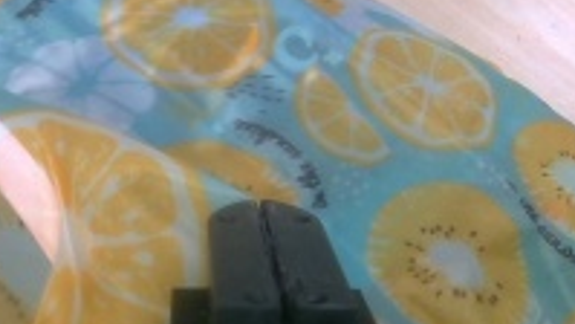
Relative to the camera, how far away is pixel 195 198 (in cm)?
12.9

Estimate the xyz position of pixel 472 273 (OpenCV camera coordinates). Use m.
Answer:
(0.048, 0.029, 0.171)

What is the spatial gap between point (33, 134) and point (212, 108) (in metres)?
0.06

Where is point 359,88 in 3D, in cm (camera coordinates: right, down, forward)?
(2.1, -2.2, 19.4)

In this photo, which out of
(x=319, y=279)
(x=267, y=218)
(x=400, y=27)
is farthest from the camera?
(x=400, y=27)

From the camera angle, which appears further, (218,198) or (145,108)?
(145,108)

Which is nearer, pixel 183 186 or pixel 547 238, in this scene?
pixel 183 186

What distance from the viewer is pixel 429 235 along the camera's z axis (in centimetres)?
17.3

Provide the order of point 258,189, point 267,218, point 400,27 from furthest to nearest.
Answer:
1. point 400,27
2. point 258,189
3. point 267,218

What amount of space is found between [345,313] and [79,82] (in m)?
0.12

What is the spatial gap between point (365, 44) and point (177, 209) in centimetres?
10.2

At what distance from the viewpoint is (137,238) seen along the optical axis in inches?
4.60

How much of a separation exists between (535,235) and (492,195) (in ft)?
0.05

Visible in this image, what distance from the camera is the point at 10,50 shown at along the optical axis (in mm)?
179

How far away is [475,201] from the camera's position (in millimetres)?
183

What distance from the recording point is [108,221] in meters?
0.12

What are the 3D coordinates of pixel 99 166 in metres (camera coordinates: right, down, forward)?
(-0.039, 0.001, 0.128)

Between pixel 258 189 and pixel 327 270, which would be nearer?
pixel 327 270

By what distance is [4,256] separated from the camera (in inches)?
4.48

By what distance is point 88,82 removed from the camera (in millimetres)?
175

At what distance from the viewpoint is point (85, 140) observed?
5.27 inches

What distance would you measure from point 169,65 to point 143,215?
7.4 cm
